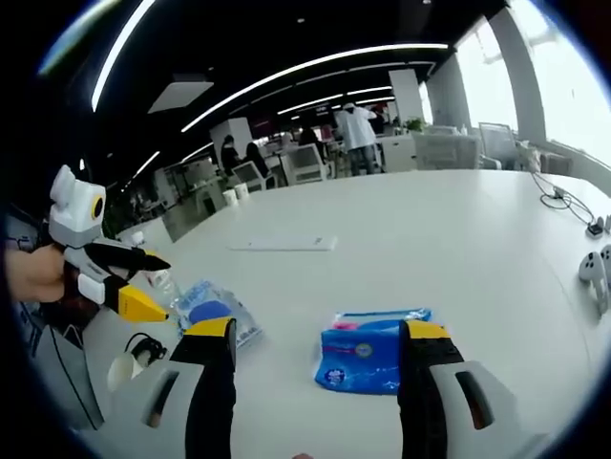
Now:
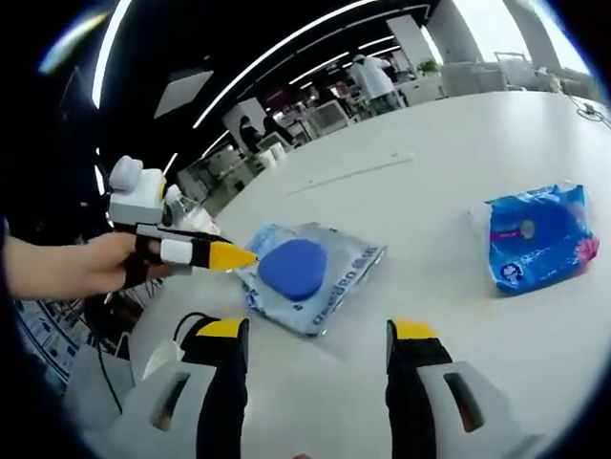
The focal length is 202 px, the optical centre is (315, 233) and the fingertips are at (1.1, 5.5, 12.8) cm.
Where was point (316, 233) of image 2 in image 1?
[230, 302]
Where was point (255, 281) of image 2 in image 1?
[186, 324]
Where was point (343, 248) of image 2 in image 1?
[241, 320]
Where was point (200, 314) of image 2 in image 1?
[145, 334]
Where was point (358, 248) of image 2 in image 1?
[249, 324]
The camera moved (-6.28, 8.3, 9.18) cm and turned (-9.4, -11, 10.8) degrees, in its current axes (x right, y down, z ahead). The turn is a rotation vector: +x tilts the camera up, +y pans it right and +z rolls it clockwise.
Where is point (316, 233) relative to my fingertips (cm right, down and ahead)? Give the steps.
Match in image 1: (230, 302)
Lens distortion: too large to triangulate
Depth by eye ≈ 25.4 cm
Right of the camera = (x - centre x) × depth / focal length = (316 - 315) × 25.4 / 202 = 0.1 cm
Down from the camera = (y - centre y) × depth / focal length = (233 - 233) × 25.4 / 202 = 0.0 cm
Offset = (right, down, depth) - fingertips = (0.1, 0.0, 25.4) - (1.1, 5.5, 12.8) = (-1.0, -5.5, 12.6) cm
Between the fingers? no
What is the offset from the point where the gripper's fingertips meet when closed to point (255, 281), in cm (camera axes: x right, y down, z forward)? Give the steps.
Match in image 1: (186, 324)
Lens distortion: too large to triangulate
Depth by eye ≈ 25.1 cm
Right of the camera ≈ -7.8 cm
Down from the camera ≈ 6.4 cm
Offset = (right, down, depth) - fingertips = (-7.8, 6.4, 25.1) - (1.1, 5.5, 12.8) = (-8.9, 0.9, 12.3) cm
Between the fingers? no
